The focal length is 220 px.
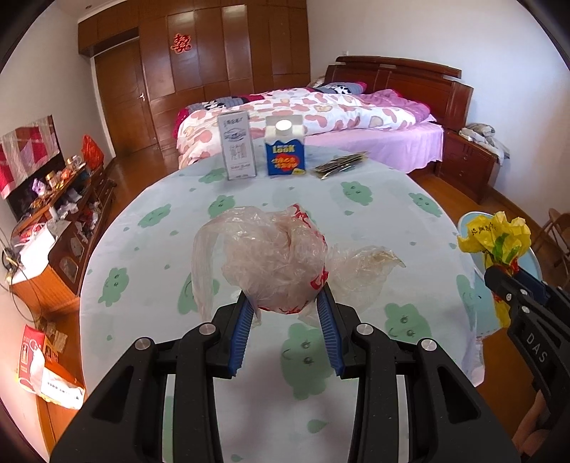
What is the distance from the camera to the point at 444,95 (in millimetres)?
1289

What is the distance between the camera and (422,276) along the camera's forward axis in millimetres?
205

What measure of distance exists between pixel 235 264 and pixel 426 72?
2.48 metres

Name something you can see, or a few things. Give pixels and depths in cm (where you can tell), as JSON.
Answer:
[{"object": "crumpled clear plastic bag", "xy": [274, 256]}, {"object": "white carton", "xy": [238, 146], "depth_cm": 37.1}, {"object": "blue carton", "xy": [285, 150], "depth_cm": 38.3}, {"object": "table", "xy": [374, 214], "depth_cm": 29.8}]

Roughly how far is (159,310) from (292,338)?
14.3cm

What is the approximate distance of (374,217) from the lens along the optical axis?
0.959ft

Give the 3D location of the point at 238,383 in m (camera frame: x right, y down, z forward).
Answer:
(-0.037, 0.119, 0.144)

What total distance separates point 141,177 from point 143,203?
2.30 meters

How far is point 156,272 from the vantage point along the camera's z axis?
0.24 m

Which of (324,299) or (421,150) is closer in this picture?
(324,299)

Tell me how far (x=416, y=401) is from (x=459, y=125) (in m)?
2.15

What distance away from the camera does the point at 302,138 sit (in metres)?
0.37

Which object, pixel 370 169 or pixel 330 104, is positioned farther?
pixel 330 104

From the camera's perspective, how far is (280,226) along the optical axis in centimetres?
10.8

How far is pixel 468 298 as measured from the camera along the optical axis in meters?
0.17

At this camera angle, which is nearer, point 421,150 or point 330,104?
point 330,104

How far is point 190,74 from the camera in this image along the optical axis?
2338 millimetres

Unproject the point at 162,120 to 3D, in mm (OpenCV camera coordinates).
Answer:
(-1816, -1693, 2589)
